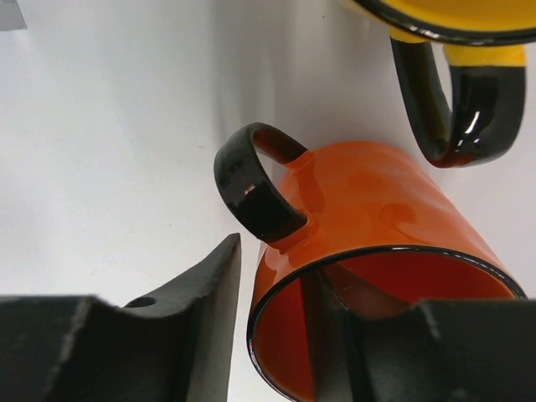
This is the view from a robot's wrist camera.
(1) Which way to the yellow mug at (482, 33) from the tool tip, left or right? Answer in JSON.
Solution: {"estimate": "right"}
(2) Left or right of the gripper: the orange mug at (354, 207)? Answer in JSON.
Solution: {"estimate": "right"}
